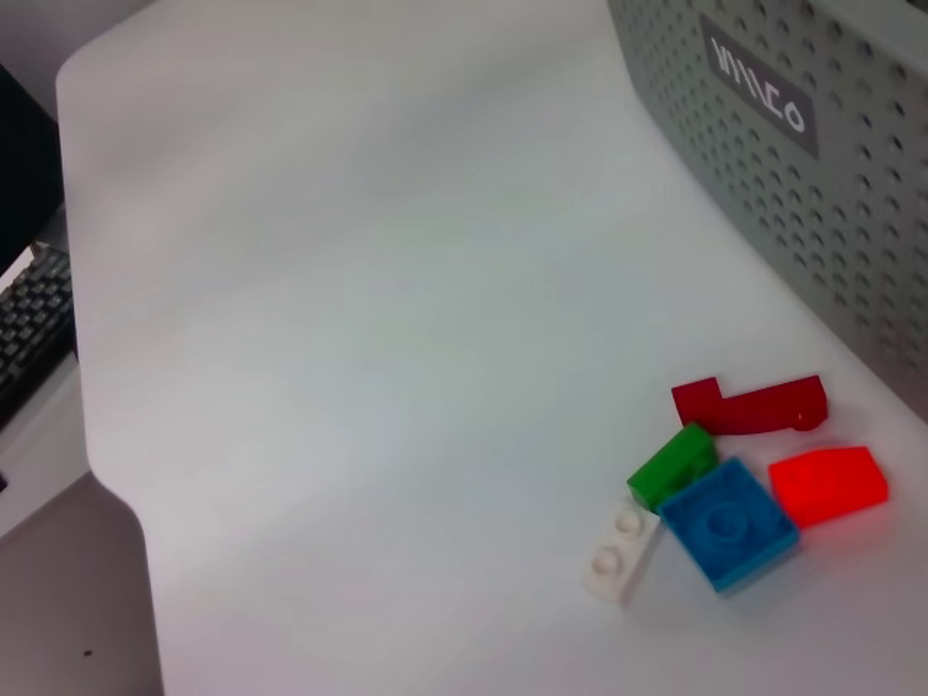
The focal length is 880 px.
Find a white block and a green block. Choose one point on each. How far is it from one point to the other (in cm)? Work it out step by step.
White block: pixel (624, 551), depth ≈ 29.5 cm
Green block: pixel (688, 457), depth ≈ 29.5 cm
Difference across the image ≈ 3.8 cm
Depth difference = 29.5 - 29.5 = 0.0 cm
Total distance = √(difference across the image² + depth difference²) = √(3.8² + 0.0²) = 3.8 cm
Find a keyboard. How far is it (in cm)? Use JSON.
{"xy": [36, 305], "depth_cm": 83.1}
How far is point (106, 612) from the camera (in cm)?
83.5
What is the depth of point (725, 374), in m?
0.320
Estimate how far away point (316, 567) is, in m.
0.340
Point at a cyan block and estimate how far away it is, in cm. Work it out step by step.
Position in the image: (727, 521)
Opposite edges: (690, 553), (767, 494)
Size in pixels = √((767 - 690)² + (553 - 494)²) = 97 px
True size ≈ 3.1 cm
Depth = focal length · true size / size in pixels = 880 · 3.1 / 97 = 28.1 cm
